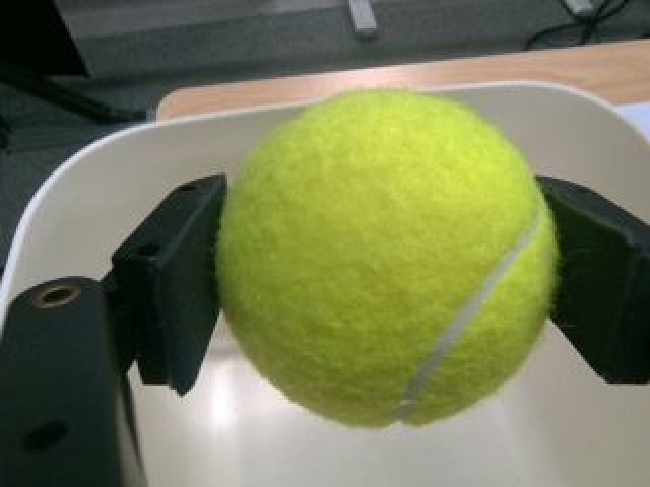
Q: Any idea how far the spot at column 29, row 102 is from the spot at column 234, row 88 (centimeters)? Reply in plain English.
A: About 124.7 cm.
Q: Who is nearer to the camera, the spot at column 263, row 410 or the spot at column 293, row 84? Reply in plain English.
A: It looks like the spot at column 263, row 410 is nearer.
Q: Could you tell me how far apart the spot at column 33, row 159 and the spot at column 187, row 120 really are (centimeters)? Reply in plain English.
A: Roughly 131.7 cm.
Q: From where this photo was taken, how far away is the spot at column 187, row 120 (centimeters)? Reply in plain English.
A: The camera is 13.5 cm from the spot at column 187, row 120.
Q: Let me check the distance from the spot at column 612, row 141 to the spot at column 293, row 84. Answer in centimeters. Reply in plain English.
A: approx 28.8 cm
